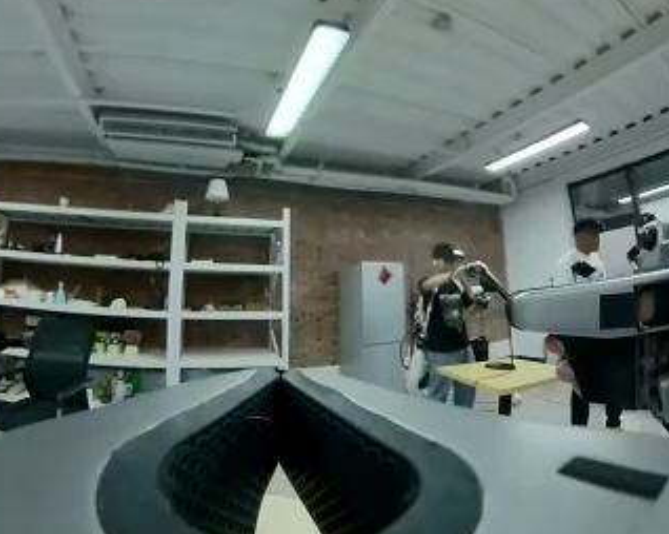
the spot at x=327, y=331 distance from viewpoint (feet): 12.1
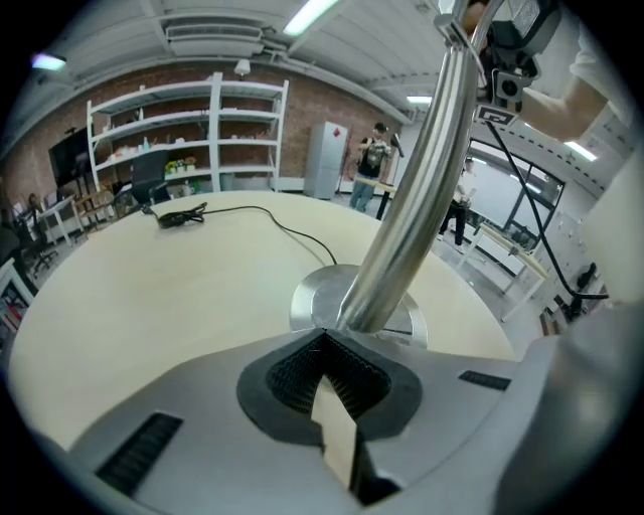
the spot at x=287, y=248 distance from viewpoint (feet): 0.8
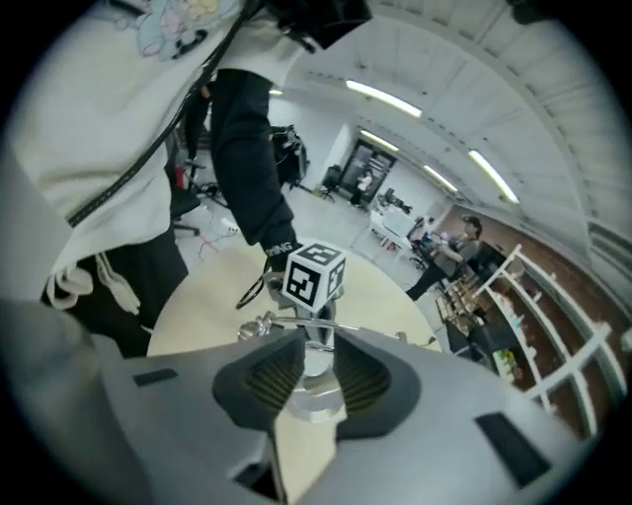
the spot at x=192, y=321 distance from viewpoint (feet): 0.9
